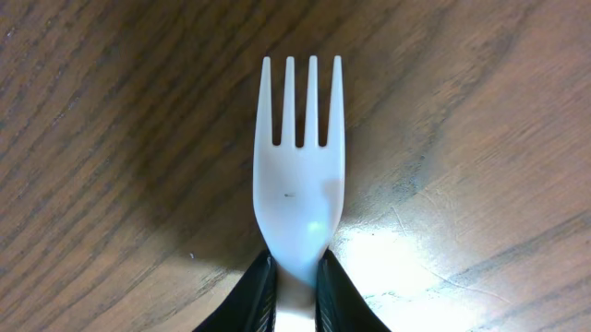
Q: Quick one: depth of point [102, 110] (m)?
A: The camera is 0.081 meters from point [102, 110].
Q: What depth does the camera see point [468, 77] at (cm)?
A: 7.8 centimeters or so.
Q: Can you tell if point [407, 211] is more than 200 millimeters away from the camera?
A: No
